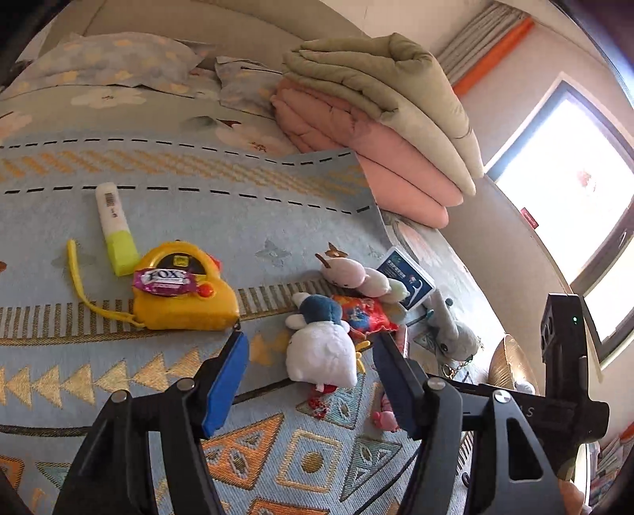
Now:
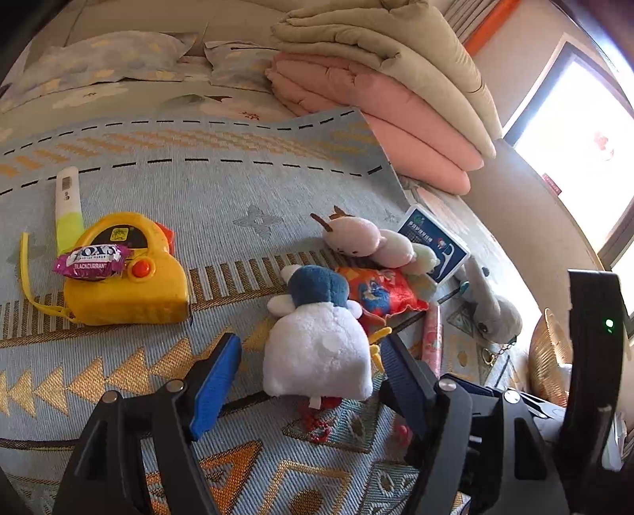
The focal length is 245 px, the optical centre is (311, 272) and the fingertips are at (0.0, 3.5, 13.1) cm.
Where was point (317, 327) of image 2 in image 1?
[323, 336]
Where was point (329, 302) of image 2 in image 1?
[330, 321]
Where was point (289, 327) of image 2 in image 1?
[305, 336]
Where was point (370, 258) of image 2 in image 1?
[356, 289]
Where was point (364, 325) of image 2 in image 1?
[352, 338]
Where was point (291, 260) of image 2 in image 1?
[298, 288]
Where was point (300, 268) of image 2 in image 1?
[309, 296]
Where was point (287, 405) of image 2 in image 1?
[299, 390]
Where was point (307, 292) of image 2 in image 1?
[315, 313]
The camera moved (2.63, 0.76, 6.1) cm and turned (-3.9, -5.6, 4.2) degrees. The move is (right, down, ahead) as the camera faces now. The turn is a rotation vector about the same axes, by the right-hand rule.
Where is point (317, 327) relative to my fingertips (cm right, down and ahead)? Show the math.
Match in image 1: (323, 336)
Lens distortion: small
Without the rotation = (323, 336) rotated by (3.9, 5.6, -4.2) degrees = (351, 317)
Parallax in x = 351 − 317 = 34 px
Pixels from centre = 351 − 311 = 40 px
Depth = (focal length × move right − pixels from centre × move ahead) / parallax = (245 × 2.63 − 40 × 6.1) / 34 = (644.35 − 244) / 34 = 400.35 / 34 = 11.8 cm
Right of the camera = (x − centre x) × depth / focal length = (317 − 311) × 11.8 / 245 = 0.3 cm
Down from the camera = (y − centre y) × depth / focal length = (327 − 272) × 11.8 / 245 = 2.6 cm
From the fingertips = (right, down, depth) − fingertips = (0.3, 2.6, 11.8) − (0.0, 3.5, 13.1) = (0.3, -0.9, -1.3) cm
Between the fingers? maybe
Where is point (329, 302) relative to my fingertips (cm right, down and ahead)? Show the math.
Match in image 1: (330, 321)
Lens distortion: small
Without the rotation = (330, 321) rotated by (3.9, 5.6, -4.2) degrees = (357, 302)
Parallax in x = 357 − 329 = 28 px
Pixels from centre = 357 − 311 = 46 px
Depth = (focal length × move right − pixels from centre × move ahead) / parallax = (245 × 2.63 − 46 × 6.1) / 28 = (644.35 − 280.6) / 28 = 363.75 / 28 = 13.0 cm
Right of the camera = (x − centre x) × depth / focal length = (329 − 311) × 13.0 / 245 = 1.0 cm
Down from the camera = (y − centre y) × depth / focal length = (302 − 272) × 13.0 / 245 = 1.6 cm
From the fingertips = (right, down, depth) − fingertips = (1.0, 1.6, 13.0) − (0.0, 3.5, 13.1) = (1.0, -1.9, -0.1) cm
Between the fingers? no
